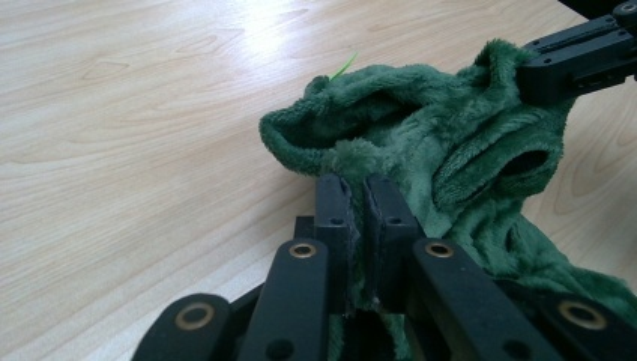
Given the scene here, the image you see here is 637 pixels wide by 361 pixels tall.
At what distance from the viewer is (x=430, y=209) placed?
0.147 metres

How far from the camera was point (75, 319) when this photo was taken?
0.154 m

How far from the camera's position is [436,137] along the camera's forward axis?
13.6 centimetres

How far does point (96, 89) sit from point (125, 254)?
127 mm

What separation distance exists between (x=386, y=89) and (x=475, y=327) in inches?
4.40

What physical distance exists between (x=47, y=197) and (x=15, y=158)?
3.5 centimetres

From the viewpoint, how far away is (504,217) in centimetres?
16.9

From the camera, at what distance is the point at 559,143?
0.152 meters

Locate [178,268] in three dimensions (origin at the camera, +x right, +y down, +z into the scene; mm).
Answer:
(-74, 47, 173)

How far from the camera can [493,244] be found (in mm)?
165

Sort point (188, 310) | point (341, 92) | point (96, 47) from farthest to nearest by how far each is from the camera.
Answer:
point (96, 47)
point (341, 92)
point (188, 310)

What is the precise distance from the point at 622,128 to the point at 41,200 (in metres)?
0.451

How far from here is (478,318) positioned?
52 millimetres

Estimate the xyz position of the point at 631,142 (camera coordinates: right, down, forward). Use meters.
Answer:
(0.280, -0.034, 0.287)

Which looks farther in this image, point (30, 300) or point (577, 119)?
point (577, 119)

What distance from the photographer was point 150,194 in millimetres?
192

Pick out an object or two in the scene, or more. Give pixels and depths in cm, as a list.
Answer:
- green plush (449, 136): 14.0 cm
